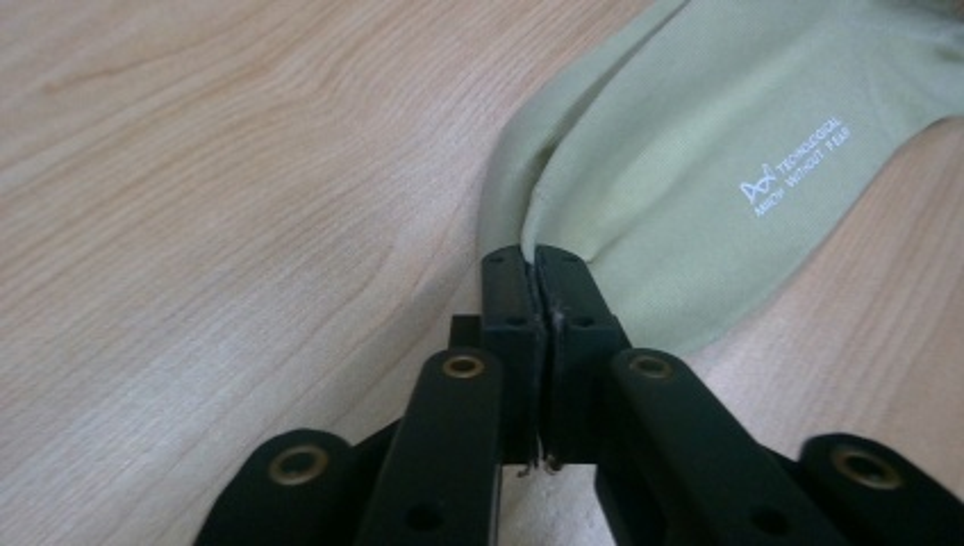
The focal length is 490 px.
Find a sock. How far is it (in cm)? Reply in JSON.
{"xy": [687, 160], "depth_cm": 12.4}
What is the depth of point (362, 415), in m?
0.111
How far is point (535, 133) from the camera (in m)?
0.122
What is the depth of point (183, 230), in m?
0.121
